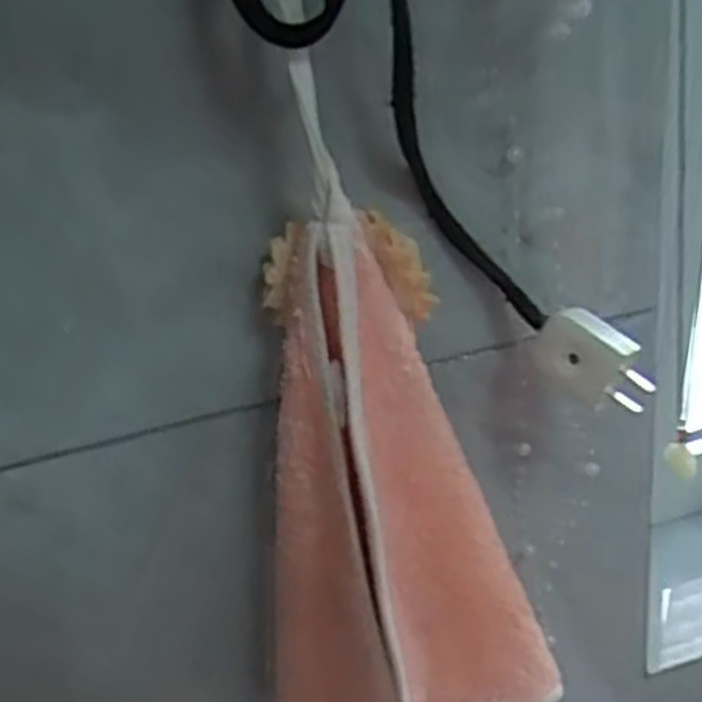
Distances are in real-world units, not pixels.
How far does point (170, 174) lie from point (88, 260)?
0.165 feet

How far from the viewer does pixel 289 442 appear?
41.2 centimetres

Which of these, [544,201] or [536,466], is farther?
[536,466]

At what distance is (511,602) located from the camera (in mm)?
458

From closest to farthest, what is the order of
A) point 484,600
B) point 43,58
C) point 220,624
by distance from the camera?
point 43,58, point 484,600, point 220,624

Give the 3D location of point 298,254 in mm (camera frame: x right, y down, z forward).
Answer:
(-20, -38, 376)

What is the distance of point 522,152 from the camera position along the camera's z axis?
39.4 centimetres

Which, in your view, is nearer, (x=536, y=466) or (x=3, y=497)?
(x=3, y=497)

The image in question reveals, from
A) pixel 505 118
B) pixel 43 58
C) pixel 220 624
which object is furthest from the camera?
pixel 220 624

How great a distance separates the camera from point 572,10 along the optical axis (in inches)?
13.64

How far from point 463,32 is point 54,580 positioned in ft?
1.047

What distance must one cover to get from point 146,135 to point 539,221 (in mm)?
170

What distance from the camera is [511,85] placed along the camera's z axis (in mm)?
387

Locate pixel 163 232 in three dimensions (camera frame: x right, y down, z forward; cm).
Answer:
(-7.6, -4.8, 39.3)

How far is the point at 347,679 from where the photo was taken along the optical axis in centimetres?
44.6

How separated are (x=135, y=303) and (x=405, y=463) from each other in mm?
133

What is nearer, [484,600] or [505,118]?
[505,118]

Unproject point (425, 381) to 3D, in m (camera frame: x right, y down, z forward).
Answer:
(0.031, 0.013, 0.392)

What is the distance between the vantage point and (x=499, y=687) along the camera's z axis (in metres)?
0.477

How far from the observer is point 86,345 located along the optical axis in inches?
16.23

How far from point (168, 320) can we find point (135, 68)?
105mm

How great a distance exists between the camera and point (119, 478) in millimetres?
447

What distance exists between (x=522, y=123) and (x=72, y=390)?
0.226 m
